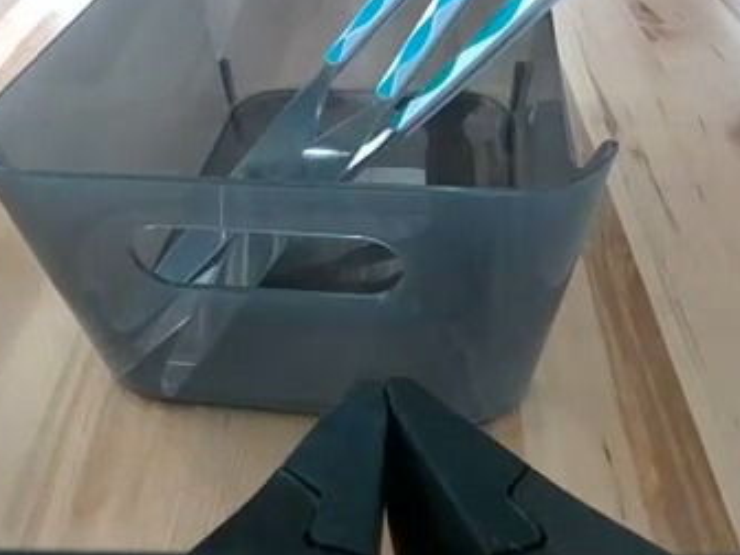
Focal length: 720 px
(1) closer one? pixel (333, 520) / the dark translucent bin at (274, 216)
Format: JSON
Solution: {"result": "pixel (333, 520)"}
